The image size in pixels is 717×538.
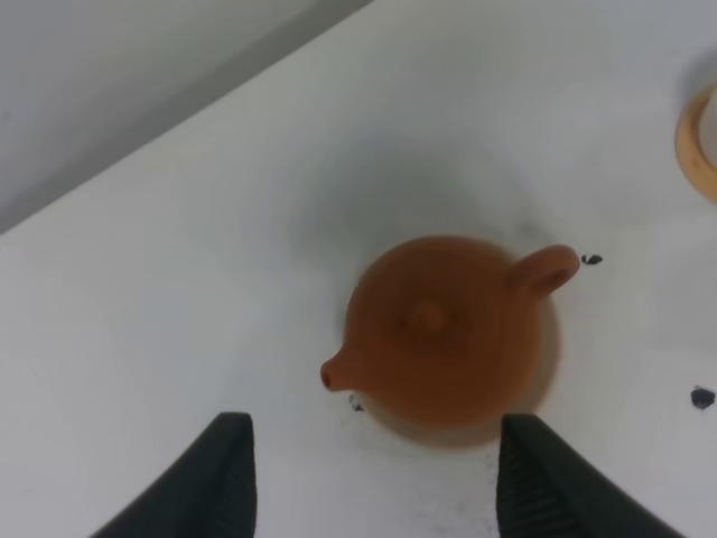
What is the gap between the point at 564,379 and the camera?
33.6 cm

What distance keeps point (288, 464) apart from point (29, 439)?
163 mm

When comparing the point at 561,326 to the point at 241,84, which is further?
the point at 241,84

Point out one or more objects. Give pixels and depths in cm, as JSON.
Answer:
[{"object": "squat reddish-brown clay teapot", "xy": [448, 331], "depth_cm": 35.4}]

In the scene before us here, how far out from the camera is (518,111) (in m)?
0.39

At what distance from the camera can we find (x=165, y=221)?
1.410 feet

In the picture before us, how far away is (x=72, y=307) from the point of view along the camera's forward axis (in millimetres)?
427

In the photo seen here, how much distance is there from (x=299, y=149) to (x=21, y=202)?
21.5 cm

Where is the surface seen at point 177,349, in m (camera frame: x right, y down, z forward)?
(-0.103, 0.049, 0.397)

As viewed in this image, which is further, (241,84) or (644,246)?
(241,84)

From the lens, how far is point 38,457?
39.8 cm

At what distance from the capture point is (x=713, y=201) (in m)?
0.34

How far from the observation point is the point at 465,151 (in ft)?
1.28

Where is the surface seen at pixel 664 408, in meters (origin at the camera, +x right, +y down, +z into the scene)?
(0.144, 0.067, 0.321)

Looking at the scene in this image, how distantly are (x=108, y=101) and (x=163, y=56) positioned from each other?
49 mm

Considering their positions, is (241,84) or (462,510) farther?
(241,84)

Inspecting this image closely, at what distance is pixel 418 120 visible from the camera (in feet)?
1.33

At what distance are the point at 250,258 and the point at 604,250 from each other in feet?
0.65
